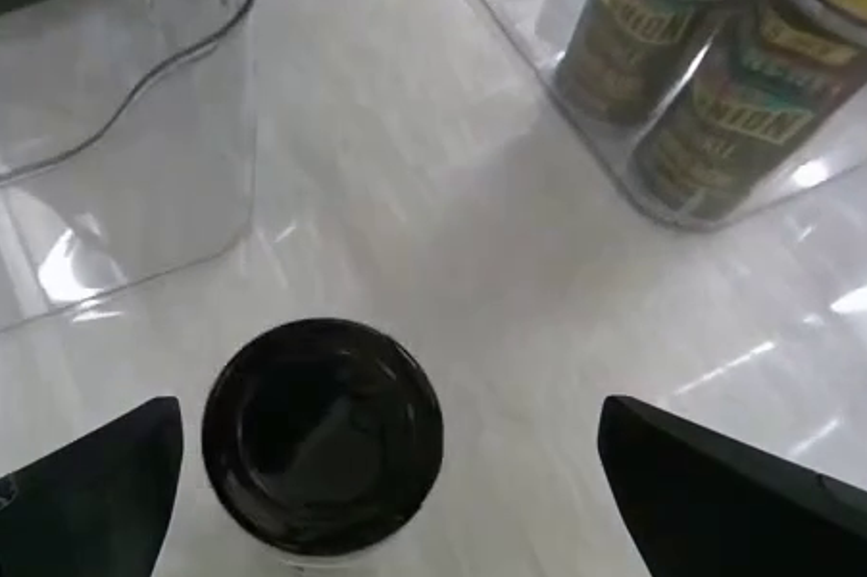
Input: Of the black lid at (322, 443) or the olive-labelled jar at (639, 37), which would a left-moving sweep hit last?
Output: The black lid
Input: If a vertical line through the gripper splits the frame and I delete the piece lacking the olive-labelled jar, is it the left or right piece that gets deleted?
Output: Left
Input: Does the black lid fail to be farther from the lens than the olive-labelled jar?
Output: Yes
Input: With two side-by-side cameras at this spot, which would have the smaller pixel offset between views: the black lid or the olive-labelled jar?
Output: The olive-labelled jar
